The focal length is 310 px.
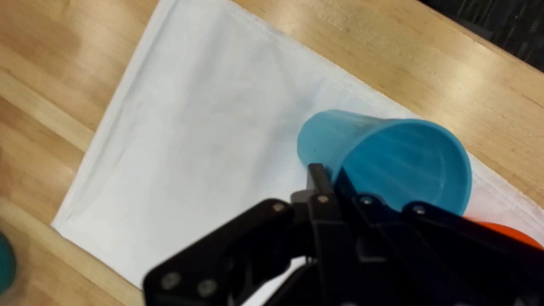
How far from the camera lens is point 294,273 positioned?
3.52 inches

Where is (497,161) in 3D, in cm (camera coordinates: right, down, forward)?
(19.4, 0.7, 27.0)

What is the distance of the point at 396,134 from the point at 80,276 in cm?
38.6

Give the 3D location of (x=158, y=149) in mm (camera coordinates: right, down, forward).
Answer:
(-117, -3, 321)

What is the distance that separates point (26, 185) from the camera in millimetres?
360

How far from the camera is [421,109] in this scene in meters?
0.28

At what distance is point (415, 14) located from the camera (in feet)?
0.88

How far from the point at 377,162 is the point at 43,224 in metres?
0.38

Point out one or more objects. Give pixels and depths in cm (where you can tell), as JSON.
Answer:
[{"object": "orange bowl", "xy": [510, 231]}, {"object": "light blue cup", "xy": [329, 134], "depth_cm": 20.5}]

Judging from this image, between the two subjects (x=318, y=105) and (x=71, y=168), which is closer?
(x=318, y=105)

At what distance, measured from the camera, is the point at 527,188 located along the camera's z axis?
0.881ft

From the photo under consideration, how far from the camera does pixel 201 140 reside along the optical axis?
31.2 cm

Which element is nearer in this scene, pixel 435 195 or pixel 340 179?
pixel 340 179

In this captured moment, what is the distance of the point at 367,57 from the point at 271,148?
120mm

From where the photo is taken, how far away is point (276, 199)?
121 millimetres

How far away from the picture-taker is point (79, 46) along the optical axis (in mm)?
321

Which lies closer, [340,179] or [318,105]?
[340,179]

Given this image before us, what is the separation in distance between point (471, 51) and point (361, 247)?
235 mm
